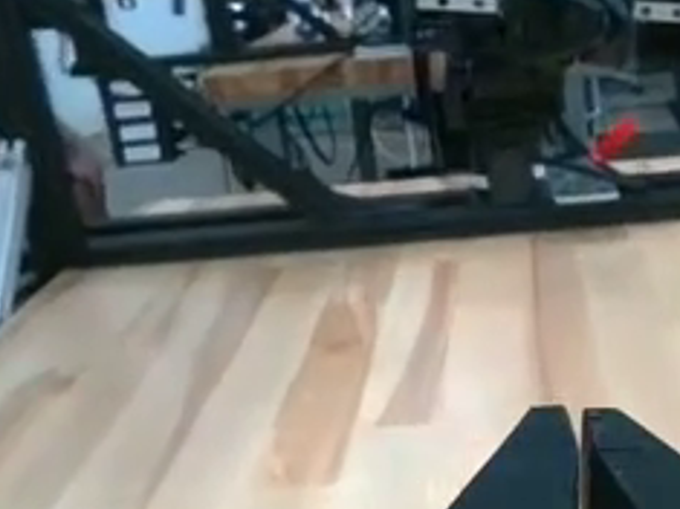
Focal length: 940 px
Input: Of the spot at (530, 10) and the spot at (559, 180), which has the smaller depth?
Output: the spot at (530, 10)
Input: Does the spot at (429, 30) appear closer to the camera than the spot at (545, 441) in this picture? Reply YES or NO.
Output: NO
Input: Who is nearer to the camera, the spot at (290, 391) or the spot at (160, 255)?
Output: the spot at (290, 391)
Input: Camera-to-spot at (33, 284) range? [millimetres]
Output: 785 mm
Input: Between the spot at (545, 441) and the spot at (160, 255), how far is it? [millimetres]
Output: 711 mm
